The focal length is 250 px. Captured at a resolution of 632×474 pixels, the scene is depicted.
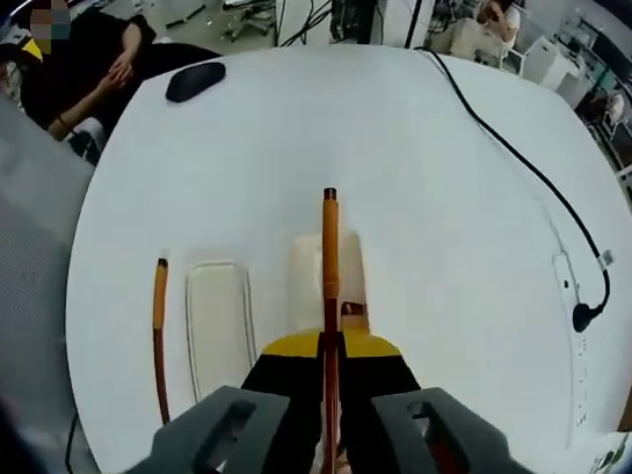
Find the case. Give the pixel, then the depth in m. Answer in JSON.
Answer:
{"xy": [346, 276], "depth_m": 0.176}

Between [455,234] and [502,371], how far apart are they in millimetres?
140

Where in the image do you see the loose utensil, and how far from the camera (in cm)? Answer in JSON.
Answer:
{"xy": [159, 334], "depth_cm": 16.0}

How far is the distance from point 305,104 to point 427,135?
0.15 metres

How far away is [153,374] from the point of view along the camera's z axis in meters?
0.15

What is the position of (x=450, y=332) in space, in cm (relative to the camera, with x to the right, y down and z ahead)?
(10.6, 7.8, 16.4)

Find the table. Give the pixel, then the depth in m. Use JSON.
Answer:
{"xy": [220, 160], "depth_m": 0.229}

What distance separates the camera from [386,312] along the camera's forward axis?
0.17 meters

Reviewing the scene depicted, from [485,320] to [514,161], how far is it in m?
0.22

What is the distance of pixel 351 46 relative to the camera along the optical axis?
0.34 m

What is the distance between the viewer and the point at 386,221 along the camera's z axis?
20.3 cm

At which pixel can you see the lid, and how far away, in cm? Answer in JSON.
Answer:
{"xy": [218, 322], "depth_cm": 16.8}

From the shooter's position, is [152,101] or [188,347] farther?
[152,101]

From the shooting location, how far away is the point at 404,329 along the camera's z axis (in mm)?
167

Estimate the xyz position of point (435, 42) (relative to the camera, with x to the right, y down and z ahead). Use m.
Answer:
(0.886, -1.447, 1.235)

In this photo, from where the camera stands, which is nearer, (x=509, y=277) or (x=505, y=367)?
(x=505, y=367)

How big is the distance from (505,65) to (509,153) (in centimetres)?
196.7

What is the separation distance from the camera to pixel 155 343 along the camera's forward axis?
0.16 meters

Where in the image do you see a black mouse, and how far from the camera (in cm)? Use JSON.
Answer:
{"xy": [194, 81], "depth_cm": 26.8}

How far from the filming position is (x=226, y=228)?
7.84 inches

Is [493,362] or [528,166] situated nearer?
[493,362]

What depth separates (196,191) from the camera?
0.21 meters
